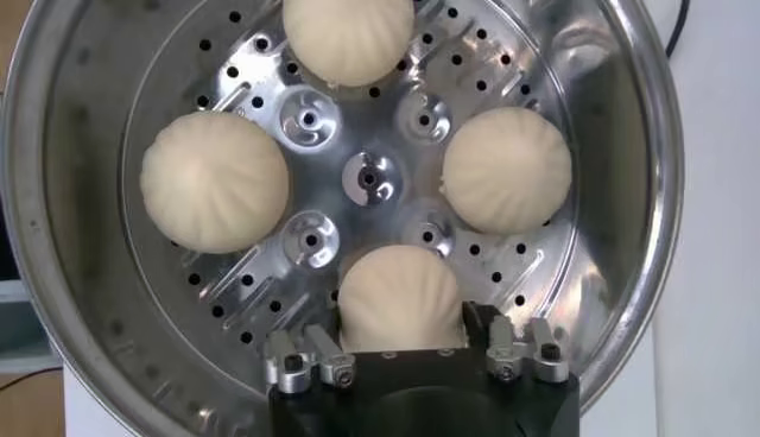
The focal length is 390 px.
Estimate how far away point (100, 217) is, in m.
0.195
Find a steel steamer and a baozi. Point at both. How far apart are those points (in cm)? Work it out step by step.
Steel steamer: pixel (48, 238), depth ~ 16.1 cm
Baozi: pixel (398, 291), depth ~ 22.3 cm
Offset in the image plane ~ 15.1 cm
Depth offset = 22.3 - 16.1 = 6.2 cm
Straight-line distance = sqrt(offset in the image plane**2 + depth offset**2) = sqrt(15.1**2 + 6.2**2) = 16.3 cm
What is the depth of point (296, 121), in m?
0.231
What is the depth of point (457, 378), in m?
0.147
